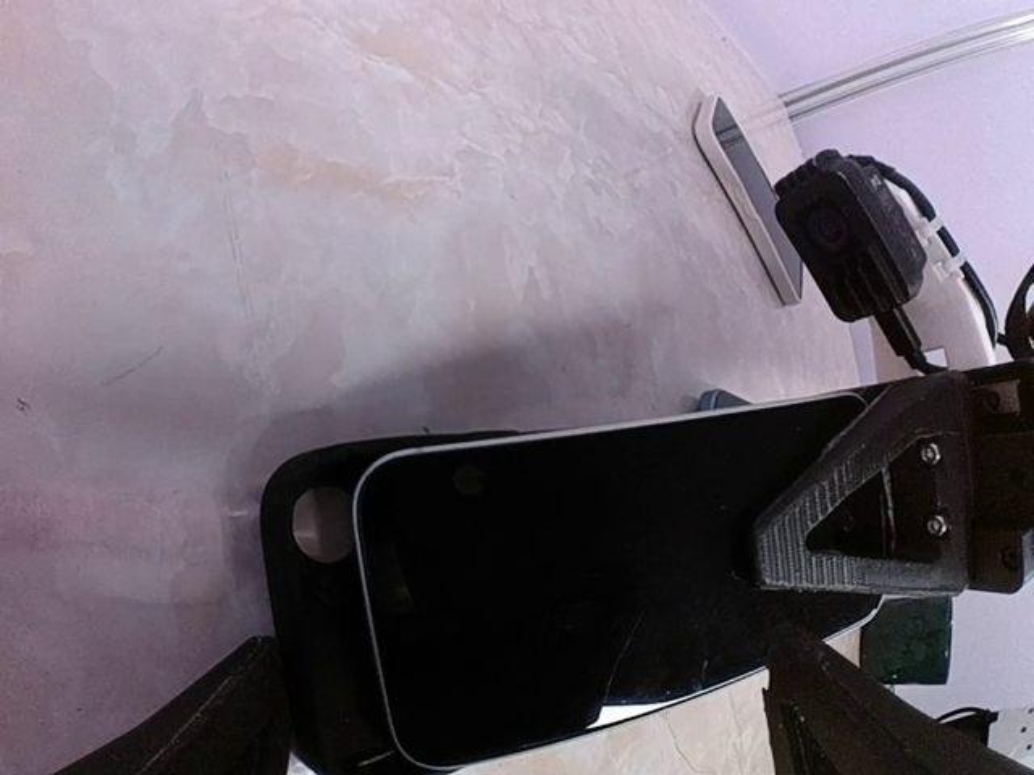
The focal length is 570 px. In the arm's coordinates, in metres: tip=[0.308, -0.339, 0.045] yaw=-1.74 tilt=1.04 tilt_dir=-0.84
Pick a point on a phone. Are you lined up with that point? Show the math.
Phone: pixel (731, 157)
Going straight down, the gripper lands at: (471, 660)
Offset right in the picture ≈ 0.212 m
Offset up in the picture ≈ 0.248 m
Picture right, in the arm's axes = (cos(yaw), sin(yaw)) = (cos(-1.74), sin(-1.74)) = (-0.168, -0.986)
Picture up, in the arm's axes = (-sin(yaw), cos(yaw)) = (0.986, -0.168)
Move = offset right * picture right + offset up * picture up = 0.212 * (-0.168, -0.986) + 0.248 * (0.986, -0.168) = (0.209, -0.251) m
New position = tip + move = (0.308, -0.339) + (0.209, -0.251) = (0.517, -0.590) m
Distance to move = sqrt(0.209^2 + (-0.251)^2) = 0.327 m
Lined up (within 0.02 m)? 0.327 >= 0.02, so no
